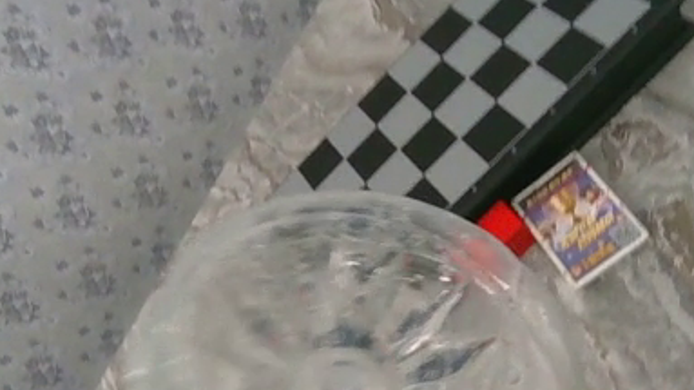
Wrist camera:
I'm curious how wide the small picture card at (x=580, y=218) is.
The small picture card at (x=580, y=218) measures 2.4in across.
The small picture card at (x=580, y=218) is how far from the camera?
Measured from the camera, the small picture card at (x=580, y=218) is 19.3in away.
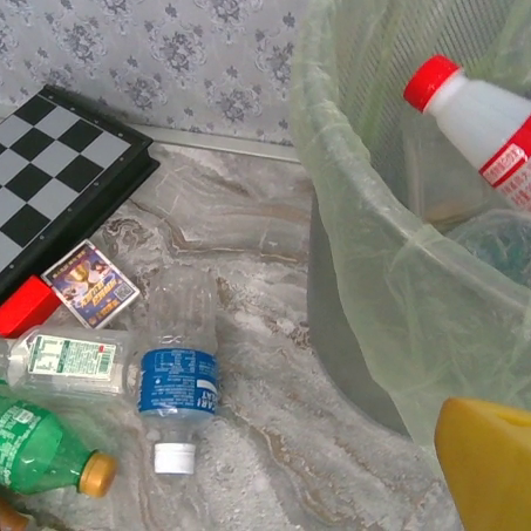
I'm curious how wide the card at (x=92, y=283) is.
The card at (x=92, y=283) measures 2.4in across.
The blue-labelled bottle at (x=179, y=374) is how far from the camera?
Measured from the camera, the blue-labelled bottle at (x=179, y=374) is 13.7in away.
